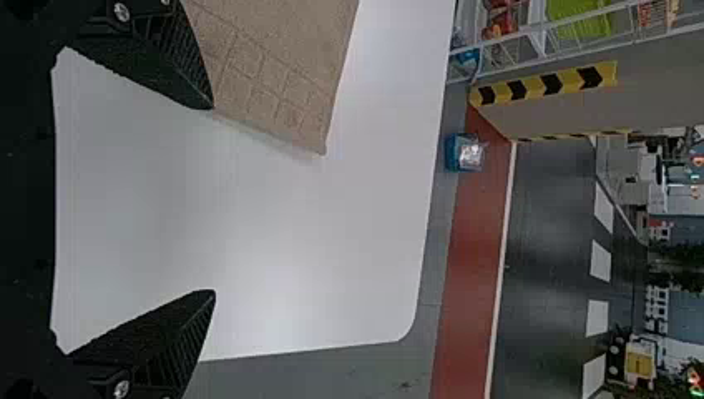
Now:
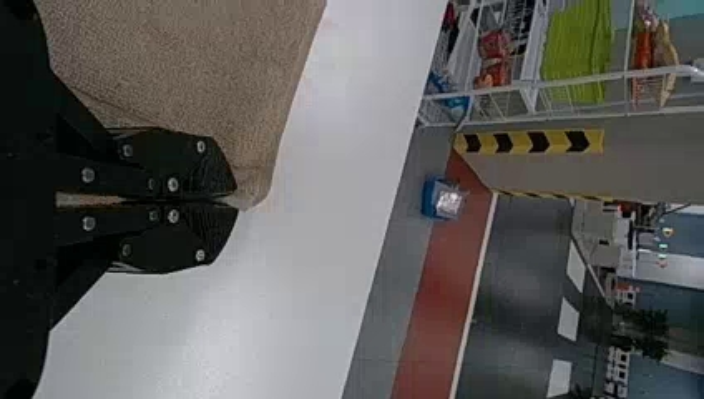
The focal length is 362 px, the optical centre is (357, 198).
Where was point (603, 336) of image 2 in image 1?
[637, 274]
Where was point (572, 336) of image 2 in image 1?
[605, 277]
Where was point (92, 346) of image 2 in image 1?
[291, 213]
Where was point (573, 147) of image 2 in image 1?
[586, 83]
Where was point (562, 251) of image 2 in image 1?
[587, 194]
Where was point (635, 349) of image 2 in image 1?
[673, 285]
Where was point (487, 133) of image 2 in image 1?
[500, 83]
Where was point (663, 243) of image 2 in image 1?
[694, 174]
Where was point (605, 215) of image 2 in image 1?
[629, 151]
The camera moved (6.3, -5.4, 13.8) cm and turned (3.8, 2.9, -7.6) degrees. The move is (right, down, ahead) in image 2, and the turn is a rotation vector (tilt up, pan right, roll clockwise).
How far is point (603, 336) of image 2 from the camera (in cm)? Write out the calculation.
Same point in image 1: (637, 274)
Lens distortion: small
Corrected for the turn = (637, 274) rotated by (-3.8, -2.9, 7.6) degrees = (600, 331)
Parallax in y = 331 − 336 = -5 px, too small to triangulate
Depth by eye ≈ 941.6 cm
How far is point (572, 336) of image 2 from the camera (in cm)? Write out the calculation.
Same point in image 1: (605, 277)
Lens distortion: small
Corrected for the turn = (605, 277) rotated by (-3.8, -2.9, 7.6) degrees = (570, 330)
Parallax in y = 330 − 336 = -6 px, too small to triangulate
Depth by eye ≈ 632.3 cm
